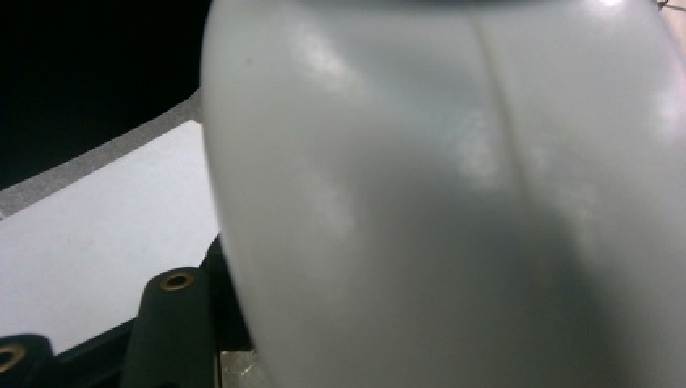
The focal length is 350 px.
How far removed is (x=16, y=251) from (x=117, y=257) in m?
0.090

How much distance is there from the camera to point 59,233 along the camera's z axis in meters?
0.331

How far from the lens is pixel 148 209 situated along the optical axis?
355mm

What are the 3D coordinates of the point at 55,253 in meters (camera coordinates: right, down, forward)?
(-0.260, 0.054, 0.316)

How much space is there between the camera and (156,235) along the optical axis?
33.4cm

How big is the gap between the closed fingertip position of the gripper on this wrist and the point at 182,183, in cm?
32.6

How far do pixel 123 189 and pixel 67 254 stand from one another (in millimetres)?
83

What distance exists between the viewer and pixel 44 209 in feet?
1.143

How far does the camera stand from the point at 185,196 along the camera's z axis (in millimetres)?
369

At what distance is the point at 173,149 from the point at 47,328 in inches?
8.51

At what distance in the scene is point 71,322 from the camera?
27.6 cm

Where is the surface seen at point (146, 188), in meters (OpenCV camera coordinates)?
(-0.209, -0.006, 0.374)

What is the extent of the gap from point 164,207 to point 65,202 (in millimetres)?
101

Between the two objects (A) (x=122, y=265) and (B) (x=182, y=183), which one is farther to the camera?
(B) (x=182, y=183)

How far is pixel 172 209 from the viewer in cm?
35.7

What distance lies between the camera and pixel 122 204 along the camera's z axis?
1.171 ft

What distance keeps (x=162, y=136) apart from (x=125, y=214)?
0.123 meters

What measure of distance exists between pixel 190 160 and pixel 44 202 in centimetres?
14.5

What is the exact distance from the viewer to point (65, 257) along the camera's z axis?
0.314 meters

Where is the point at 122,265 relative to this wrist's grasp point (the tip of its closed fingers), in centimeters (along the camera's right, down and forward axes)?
(-20.4, 5.8, 19.8)

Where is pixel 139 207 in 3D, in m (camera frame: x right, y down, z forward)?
(-0.206, 0.015, 0.356)
